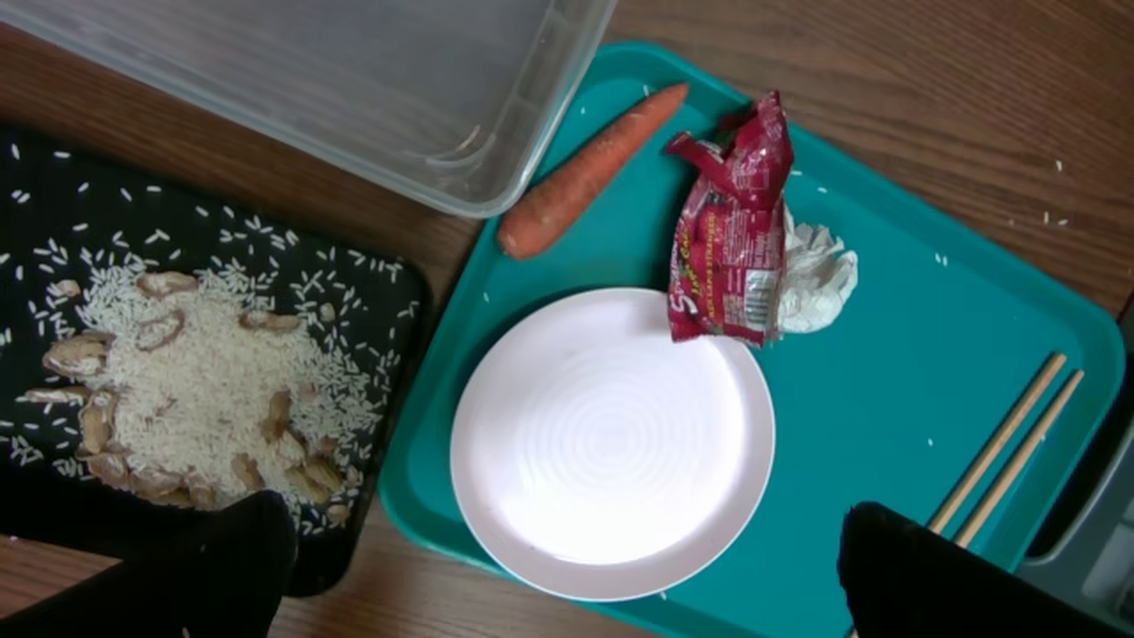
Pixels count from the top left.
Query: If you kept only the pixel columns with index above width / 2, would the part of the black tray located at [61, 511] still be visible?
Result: no
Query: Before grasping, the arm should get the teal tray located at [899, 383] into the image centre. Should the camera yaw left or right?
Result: right
